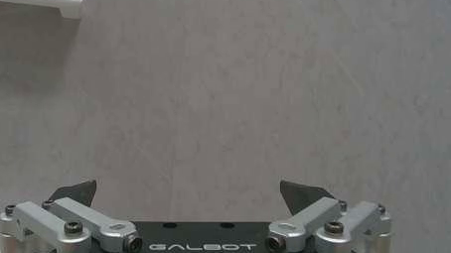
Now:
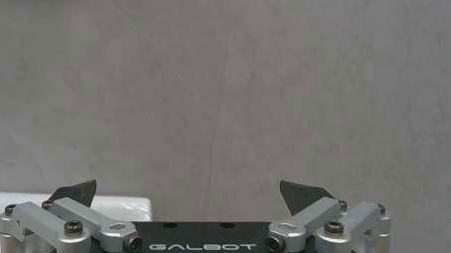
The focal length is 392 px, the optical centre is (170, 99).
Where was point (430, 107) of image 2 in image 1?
[340, 163]
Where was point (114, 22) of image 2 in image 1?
[88, 109]
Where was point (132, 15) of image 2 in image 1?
[102, 103]
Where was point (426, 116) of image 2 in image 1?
[338, 170]
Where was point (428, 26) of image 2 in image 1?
[330, 101]
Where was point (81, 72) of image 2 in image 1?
[63, 148]
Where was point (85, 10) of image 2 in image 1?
[66, 100]
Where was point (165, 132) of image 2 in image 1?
[130, 193]
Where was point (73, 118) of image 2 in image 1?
[56, 185]
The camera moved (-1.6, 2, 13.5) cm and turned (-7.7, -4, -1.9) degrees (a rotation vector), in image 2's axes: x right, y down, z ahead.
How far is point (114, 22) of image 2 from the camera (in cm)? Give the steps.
Match in image 1: (88, 109)
Lens distortion: small
With the camera's turn undone = (88, 109) rotated by (7.7, 4, 1.9) degrees = (116, 54)
Disparity in y = 54 - 22 = 32 px
Pixels from centre = 54 - 99 = -45 px
Depth = (focal length * move down - pixels from centre * move ahead) / disparity = (392 * 2 - (-45) * 13.5) / 32 = (784 - (-607.5)) / 32 = 1391.5 / 32 = 43.5 cm
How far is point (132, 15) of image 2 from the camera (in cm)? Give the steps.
Match in image 1: (102, 103)
Lens distortion: small
With the camera's turn undone = (102, 103) rotated by (7.7, 4, 1.9) degrees = (130, 48)
Disparity in y = 48 - 15 = 33 px
Pixels from centre = 48 - 99 = -51 px
Depth = (focal length * move down - pixels from centre * move ahead) / disparity = (392 * 2 - (-51) * 13.5) / 33 = (784 - (-688.5)) / 33 = 1472.5 / 33 = 44.6 cm
